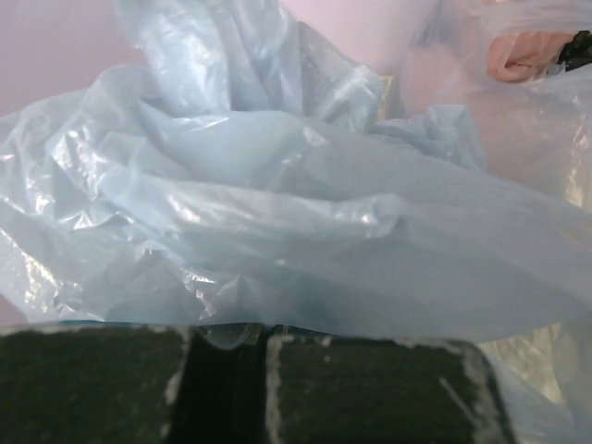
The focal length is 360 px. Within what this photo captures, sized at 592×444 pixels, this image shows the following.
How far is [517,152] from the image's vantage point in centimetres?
26.5

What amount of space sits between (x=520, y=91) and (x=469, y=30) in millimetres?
75

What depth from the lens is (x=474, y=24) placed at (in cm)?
28.5

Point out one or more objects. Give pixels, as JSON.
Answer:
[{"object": "bag", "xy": [277, 213]}]

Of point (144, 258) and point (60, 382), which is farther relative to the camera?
point (144, 258)

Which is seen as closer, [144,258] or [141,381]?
[141,381]

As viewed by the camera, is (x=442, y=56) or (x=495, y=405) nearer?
(x=495, y=405)

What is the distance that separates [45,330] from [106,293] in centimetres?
7.0

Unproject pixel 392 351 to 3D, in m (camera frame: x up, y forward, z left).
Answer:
(-0.012, 0.033, -0.009)

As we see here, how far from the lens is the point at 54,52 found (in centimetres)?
43.8

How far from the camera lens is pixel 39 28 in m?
0.42

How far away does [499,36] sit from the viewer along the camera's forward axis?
0.27 meters

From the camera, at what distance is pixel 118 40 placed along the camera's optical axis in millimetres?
492

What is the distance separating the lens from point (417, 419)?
3.0cm

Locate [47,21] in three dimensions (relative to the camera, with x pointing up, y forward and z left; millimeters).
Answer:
(241, 426, 294)

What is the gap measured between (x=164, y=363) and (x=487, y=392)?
2.9 centimetres

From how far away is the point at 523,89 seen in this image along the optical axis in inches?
9.98
